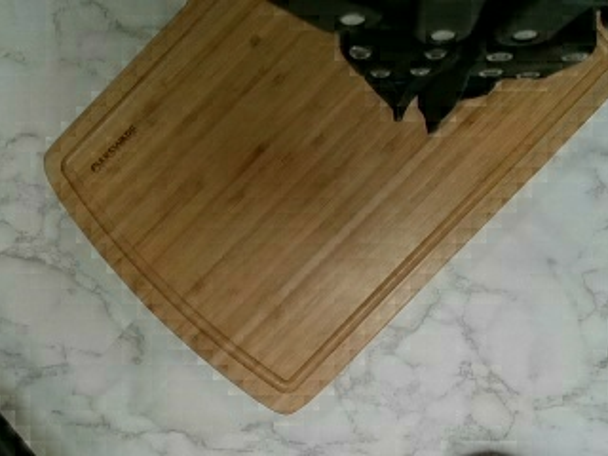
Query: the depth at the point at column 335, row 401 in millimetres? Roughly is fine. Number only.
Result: 482
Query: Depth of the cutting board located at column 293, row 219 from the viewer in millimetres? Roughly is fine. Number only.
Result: 478
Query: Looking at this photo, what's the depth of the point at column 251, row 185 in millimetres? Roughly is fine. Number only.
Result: 481
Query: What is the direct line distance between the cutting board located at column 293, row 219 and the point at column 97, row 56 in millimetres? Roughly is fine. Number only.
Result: 222
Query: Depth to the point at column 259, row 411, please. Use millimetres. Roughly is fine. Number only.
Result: 485
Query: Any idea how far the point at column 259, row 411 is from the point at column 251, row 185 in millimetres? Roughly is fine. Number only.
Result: 186
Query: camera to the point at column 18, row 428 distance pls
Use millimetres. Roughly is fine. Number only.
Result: 497
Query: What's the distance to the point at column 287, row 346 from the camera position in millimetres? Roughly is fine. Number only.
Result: 473
